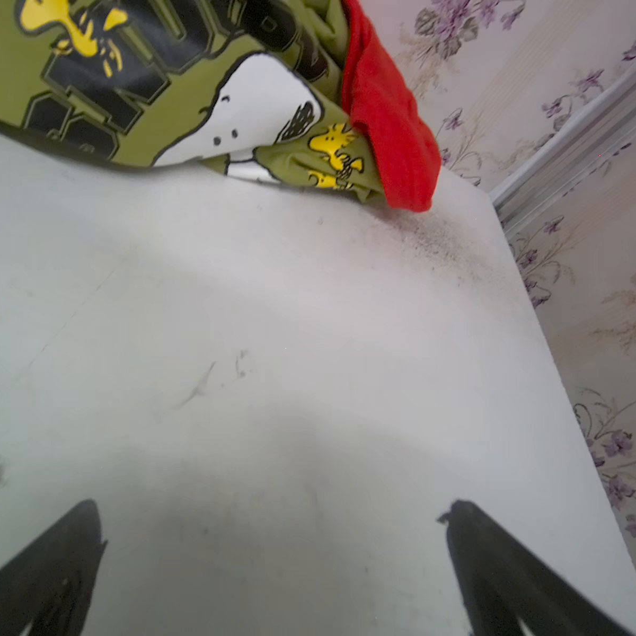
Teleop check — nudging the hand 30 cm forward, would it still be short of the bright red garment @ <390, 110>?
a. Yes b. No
b
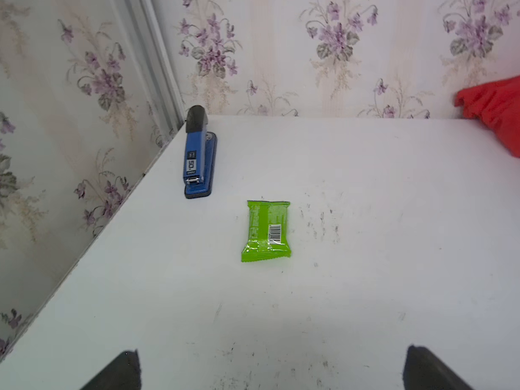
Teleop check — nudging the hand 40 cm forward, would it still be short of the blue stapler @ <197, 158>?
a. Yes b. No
b
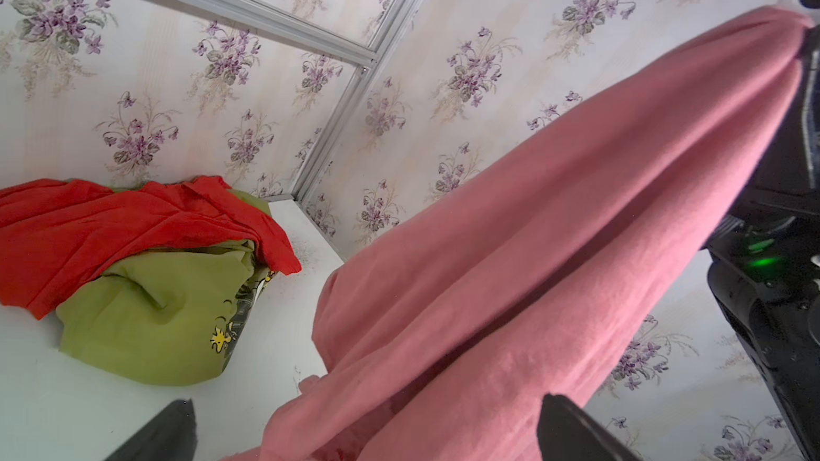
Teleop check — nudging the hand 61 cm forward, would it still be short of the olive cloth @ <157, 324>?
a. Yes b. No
b
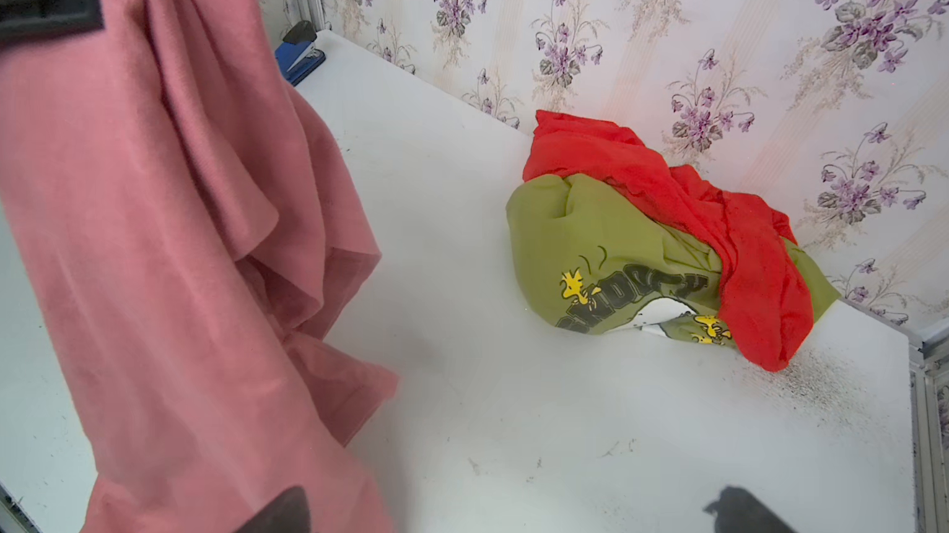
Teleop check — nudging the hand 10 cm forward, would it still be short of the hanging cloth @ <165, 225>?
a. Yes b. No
b
